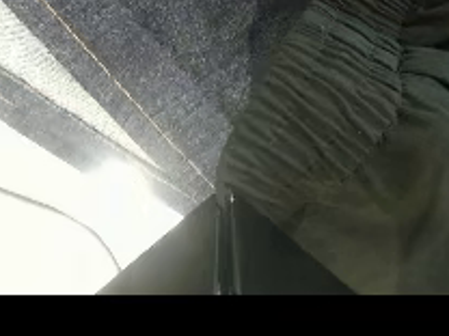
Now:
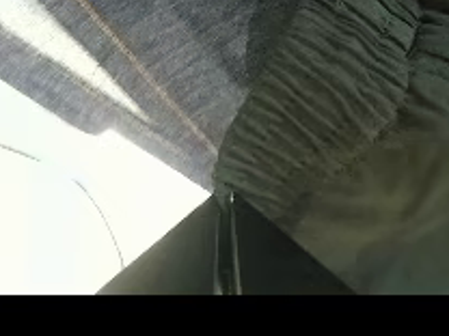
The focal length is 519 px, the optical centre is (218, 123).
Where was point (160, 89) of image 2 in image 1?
[166, 136]
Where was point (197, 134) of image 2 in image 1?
[201, 177]
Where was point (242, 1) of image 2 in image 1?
[236, 50]
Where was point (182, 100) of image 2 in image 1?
[186, 145]
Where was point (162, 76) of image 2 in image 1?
[167, 124]
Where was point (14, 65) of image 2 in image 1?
[32, 119]
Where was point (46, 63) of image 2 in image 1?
[63, 116]
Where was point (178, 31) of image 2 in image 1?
[179, 80]
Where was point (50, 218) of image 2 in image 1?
[66, 268]
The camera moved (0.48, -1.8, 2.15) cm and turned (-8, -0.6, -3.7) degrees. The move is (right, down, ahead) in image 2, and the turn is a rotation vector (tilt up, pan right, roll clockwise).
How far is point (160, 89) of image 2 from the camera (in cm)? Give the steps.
Same point in image 1: (166, 136)
Lens distortion: small
With the camera's turn undone = (166, 136) rotated by (8, 0.6, 3.7) degrees = (173, 60)
Shift in y = 60 - 89 = -29 px
Pixels from centre = 60 - 123 = -63 px
Depth = (focal length · move down - pixels from centre · move ahead) / shift = (519 · (-1.8) - (-63) · 2.15) / (-29) = (-934.2 - (-135.45)) / (-29) = -798.75 / (-29) = 27.5 cm
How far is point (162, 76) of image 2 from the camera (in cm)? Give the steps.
Same point in image 1: (167, 124)
Lens distortion: small
With the camera's turn undone = (167, 124) rotated by (8, 0.6, 3.7) degrees = (174, 48)
Shift in y = 48 - 76 = -28 px
Pixels from centre = 48 - 123 = -75 px
Depth = (focal length · move down - pixels from centre · move ahead) / shift = (519 · (-1.8) - (-75) · 2.15) / (-28) = (-934.2 - (-161.25)) / (-28) = -772.95 / (-28) = 27.6 cm
